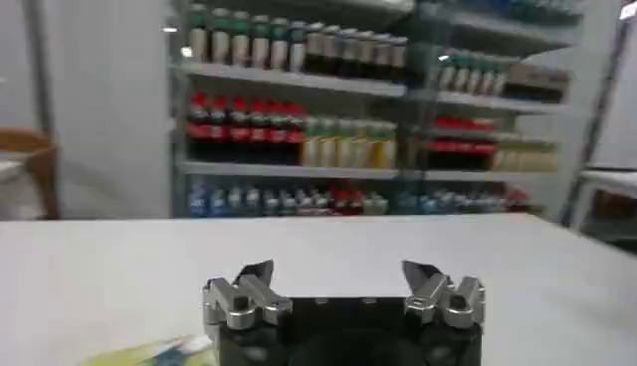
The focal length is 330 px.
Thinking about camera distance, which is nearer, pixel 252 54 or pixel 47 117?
pixel 252 54

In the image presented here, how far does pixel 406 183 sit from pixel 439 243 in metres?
0.90

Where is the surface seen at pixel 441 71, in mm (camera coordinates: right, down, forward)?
(486, -463, 1305)

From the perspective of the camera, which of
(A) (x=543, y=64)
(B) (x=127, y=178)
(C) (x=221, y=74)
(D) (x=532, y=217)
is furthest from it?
(A) (x=543, y=64)

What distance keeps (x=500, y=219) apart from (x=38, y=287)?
2.621 feet

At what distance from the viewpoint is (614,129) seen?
104.86 inches

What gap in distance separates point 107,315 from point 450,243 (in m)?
0.50

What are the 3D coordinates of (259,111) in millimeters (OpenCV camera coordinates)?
(-234, -293, 1277)

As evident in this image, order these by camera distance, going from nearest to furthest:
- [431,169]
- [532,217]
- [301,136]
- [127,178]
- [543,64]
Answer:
[532,217], [301,136], [431,169], [127,178], [543,64]

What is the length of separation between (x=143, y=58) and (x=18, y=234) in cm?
139.7

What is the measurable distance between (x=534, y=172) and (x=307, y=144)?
4.157 feet

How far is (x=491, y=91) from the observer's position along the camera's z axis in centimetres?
158.5

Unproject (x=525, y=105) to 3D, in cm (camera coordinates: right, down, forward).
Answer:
(100.5, -39.7, 159.5)

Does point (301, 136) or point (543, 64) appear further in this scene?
point (543, 64)

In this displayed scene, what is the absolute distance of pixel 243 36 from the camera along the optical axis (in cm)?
118.6

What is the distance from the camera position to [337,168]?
4.562 ft

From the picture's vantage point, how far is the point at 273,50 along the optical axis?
1231mm

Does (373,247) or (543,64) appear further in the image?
(543,64)

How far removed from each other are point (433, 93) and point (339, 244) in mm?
1027

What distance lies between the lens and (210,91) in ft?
4.80

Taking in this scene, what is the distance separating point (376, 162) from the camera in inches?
57.85

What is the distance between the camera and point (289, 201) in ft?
4.55

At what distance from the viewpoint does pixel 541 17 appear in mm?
1543
